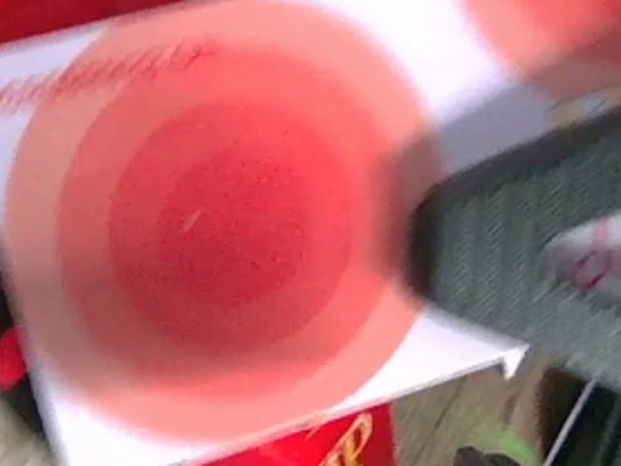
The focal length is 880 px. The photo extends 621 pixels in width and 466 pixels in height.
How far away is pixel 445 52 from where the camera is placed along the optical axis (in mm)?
106

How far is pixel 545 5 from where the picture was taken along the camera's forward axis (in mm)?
110

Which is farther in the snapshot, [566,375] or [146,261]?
[566,375]

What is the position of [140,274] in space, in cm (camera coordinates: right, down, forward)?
(-2.0, 0.5, 10.0)

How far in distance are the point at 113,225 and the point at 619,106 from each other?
64 mm

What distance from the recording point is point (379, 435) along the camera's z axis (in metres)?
0.19

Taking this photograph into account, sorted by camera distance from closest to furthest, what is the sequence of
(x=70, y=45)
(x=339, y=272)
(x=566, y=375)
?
(x=70, y=45)
(x=339, y=272)
(x=566, y=375)

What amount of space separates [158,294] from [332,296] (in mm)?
22

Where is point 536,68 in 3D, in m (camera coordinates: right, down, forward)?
(0.027, -0.020, 0.111)

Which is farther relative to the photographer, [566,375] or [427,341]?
[566,375]

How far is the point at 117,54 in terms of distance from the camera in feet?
0.30

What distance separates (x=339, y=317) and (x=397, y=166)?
2.0 centimetres

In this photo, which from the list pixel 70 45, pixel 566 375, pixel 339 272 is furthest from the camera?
pixel 566 375

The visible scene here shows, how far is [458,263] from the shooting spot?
0.11 metres

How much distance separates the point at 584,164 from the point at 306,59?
0.115 ft

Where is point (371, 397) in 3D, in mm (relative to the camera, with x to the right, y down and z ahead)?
(7, 21, 117)

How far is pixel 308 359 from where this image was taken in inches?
4.40

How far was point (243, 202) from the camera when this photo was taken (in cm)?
10.3

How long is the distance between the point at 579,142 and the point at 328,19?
0.110 feet

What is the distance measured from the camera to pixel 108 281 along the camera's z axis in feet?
0.32

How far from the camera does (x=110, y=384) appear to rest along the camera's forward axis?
102 millimetres

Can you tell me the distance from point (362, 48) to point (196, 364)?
0.139 ft
